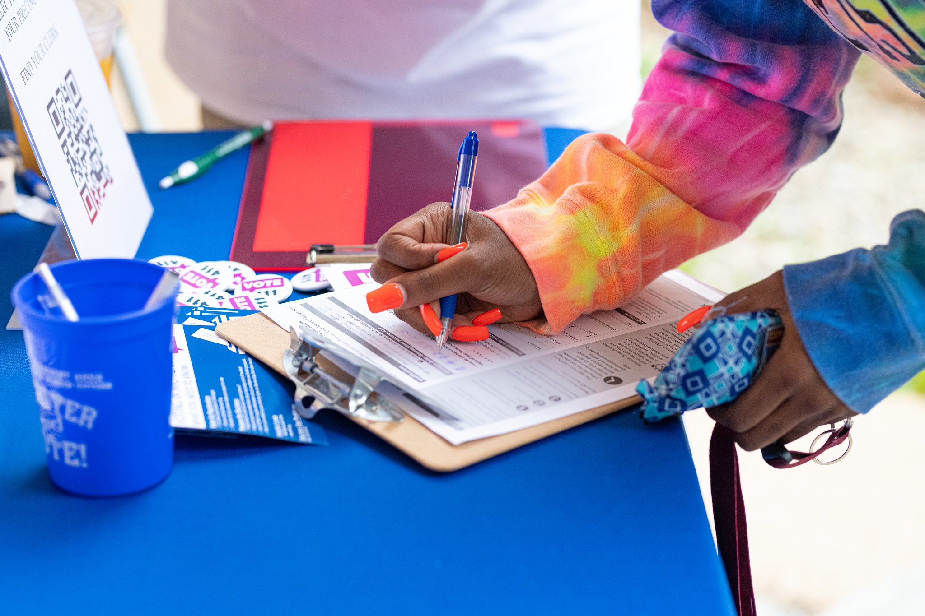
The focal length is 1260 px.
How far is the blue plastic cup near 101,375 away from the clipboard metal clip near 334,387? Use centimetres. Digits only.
15.8

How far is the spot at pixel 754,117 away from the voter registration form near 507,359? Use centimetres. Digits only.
24.3

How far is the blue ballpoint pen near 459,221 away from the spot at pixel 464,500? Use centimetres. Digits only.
20.2

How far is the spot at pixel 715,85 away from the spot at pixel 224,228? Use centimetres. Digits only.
37.7

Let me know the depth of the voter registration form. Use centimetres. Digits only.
79.8

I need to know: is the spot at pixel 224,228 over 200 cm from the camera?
nope

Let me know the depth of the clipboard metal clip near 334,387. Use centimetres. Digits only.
75.1

